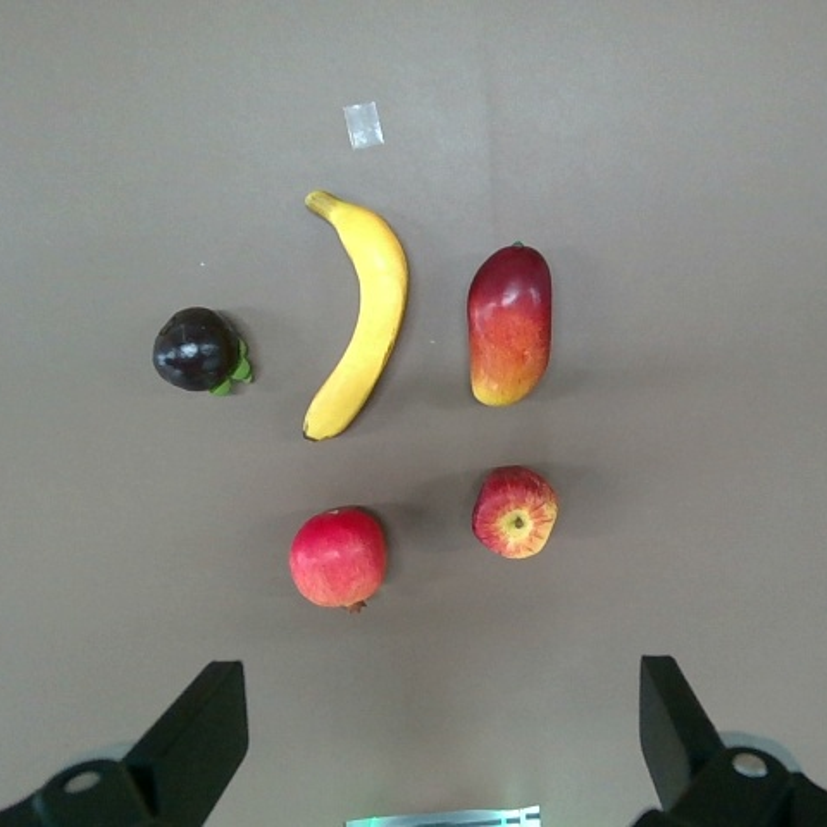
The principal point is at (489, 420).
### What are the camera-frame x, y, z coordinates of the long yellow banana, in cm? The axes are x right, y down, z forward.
(-8.7, -13.1, 48.9)

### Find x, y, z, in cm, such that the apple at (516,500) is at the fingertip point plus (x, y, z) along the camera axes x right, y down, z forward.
(3.1, -0.1, 35.3)

